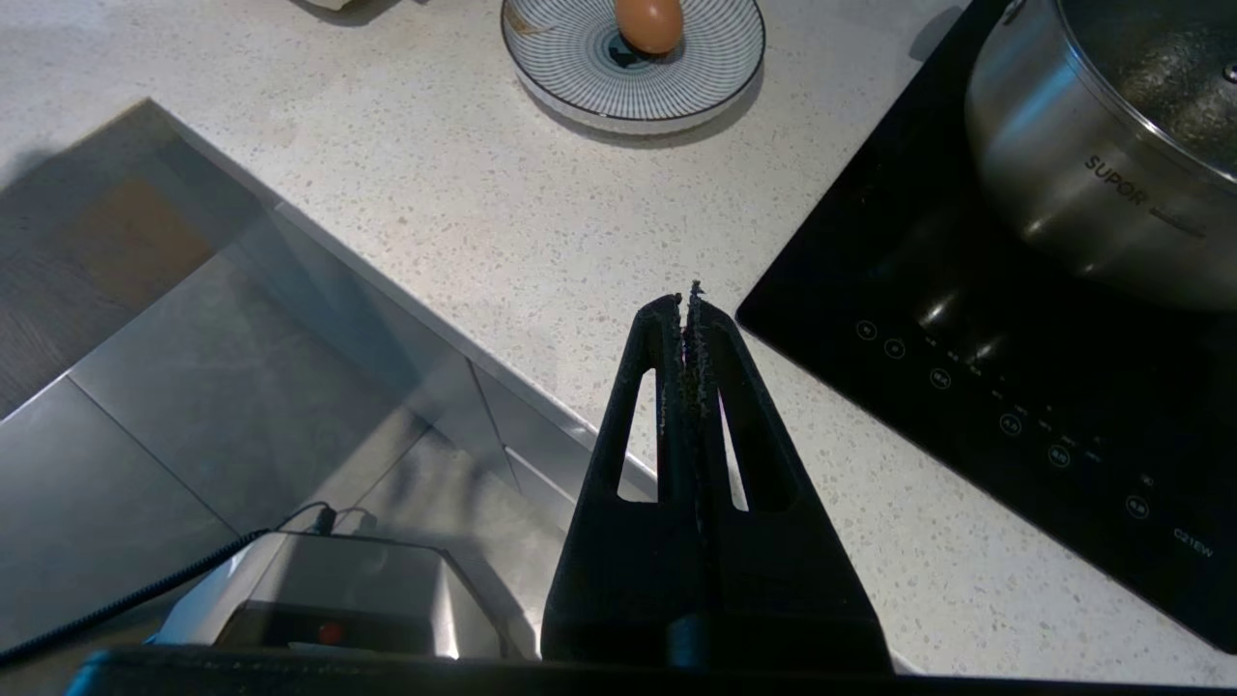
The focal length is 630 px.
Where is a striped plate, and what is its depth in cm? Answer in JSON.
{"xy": [620, 90], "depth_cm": 42.1}
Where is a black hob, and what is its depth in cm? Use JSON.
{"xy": [1058, 385], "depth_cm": 35.6}
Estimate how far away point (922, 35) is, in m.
0.473
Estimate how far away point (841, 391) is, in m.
0.346
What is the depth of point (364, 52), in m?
0.430
